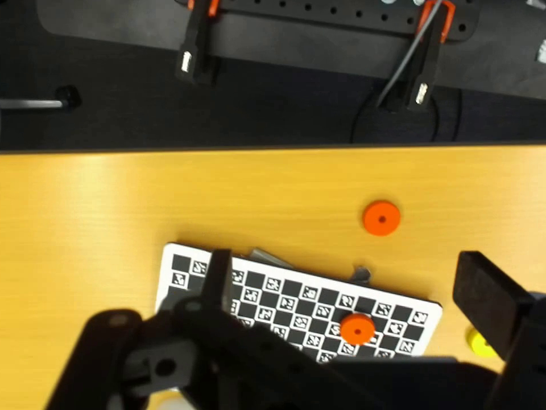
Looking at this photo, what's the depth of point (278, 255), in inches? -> 17.7 inches
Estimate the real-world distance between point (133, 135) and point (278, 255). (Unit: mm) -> 1159 millimeters
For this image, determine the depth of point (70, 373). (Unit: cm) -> 8.8 centimeters
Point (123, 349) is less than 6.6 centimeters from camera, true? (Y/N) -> N
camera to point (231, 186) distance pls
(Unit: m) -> 0.430 meters
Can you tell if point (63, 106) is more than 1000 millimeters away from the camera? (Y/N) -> Y
